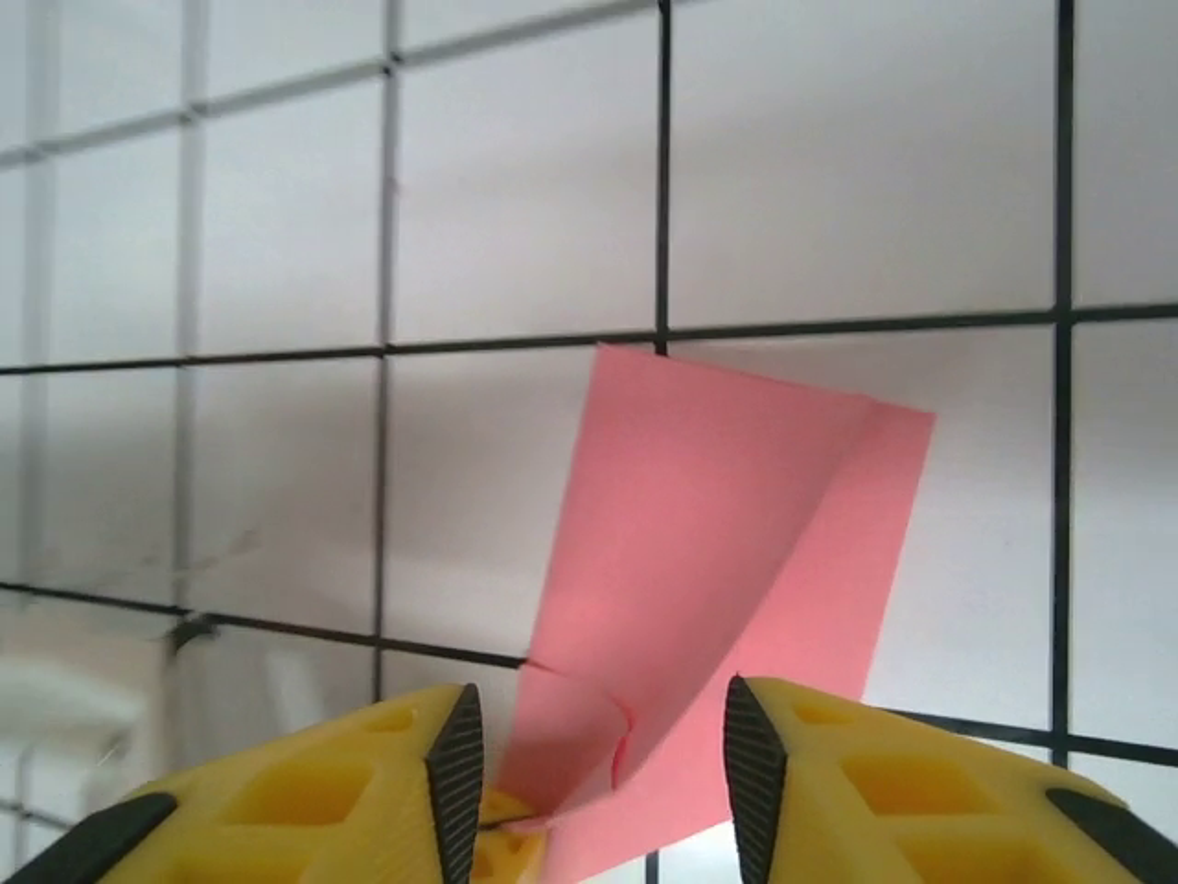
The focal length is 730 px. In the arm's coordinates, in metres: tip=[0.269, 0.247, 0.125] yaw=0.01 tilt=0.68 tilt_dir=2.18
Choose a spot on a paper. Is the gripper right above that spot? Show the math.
Paper: at (737, 535)
Where the gripper would land: (777, 604)
Offset right in the image ~ -0.011 m
Offset up in the image ~ 0.018 m
Image right, in the arm's axes = (cos(yaw), sin(yaw)) = (cos(0.01), sin(0.01)) = (1.000, 0.010)
Image up, in the arm's axes = (-sin(yaw), cos(yaw)) = (-0.010, 1.000)
Move = offset right * image right + offset up * image up = -0.011 * (1.000, 0.010) + 0.018 * (-0.010, 1.000) = (-0.011, 0.018) m
Goal = tip + move = (0.269, 0.247) + (-0.011, 0.018) = (0.258, 0.265) m
Distance to move = sqrt((-0.011)**2 + 0.018**2) = 0.021 m
Lined up (within 0.02 m)? 0.021 >= 0.02, so no
